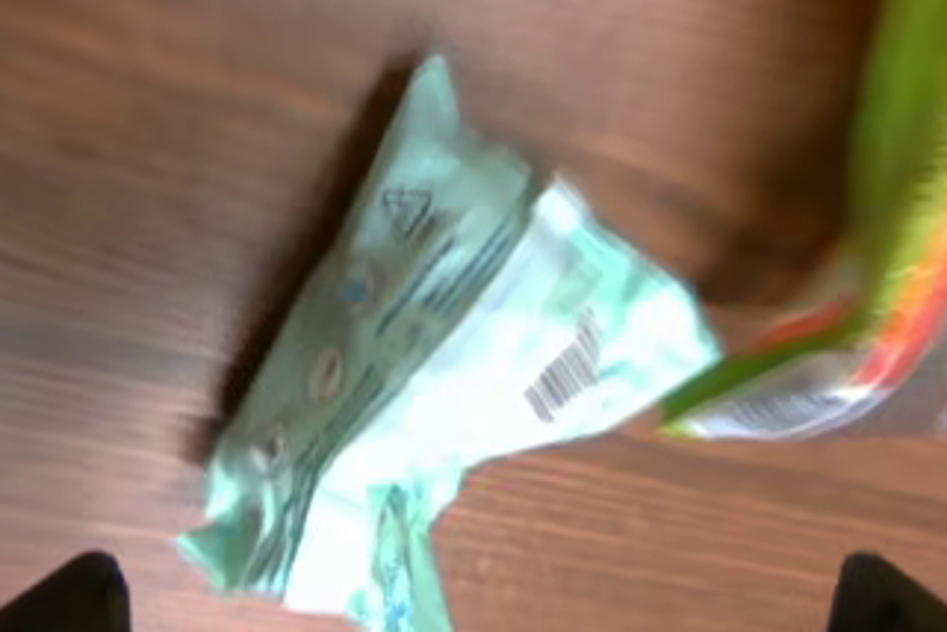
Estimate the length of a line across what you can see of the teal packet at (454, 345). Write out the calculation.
Actual span ≈ 10.3 cm
Endpoints: (252, 591), (579, 195)
Span in pixels = sqrt((579 - 252)^2 + (591 - 195)^2) = 514 px
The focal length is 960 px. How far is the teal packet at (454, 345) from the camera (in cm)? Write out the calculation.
Depth = focal length * actual span / span in pixels = 960 * 10.3 / 514 = 19.2 cm
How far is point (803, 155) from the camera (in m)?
0.225
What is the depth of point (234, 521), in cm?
20.0
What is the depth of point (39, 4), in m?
0.183
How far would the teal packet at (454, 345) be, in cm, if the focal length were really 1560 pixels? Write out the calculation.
Depth = focal length * actual span / span in pixels = 1560 * 10.3 / 514 = 31.3 cm
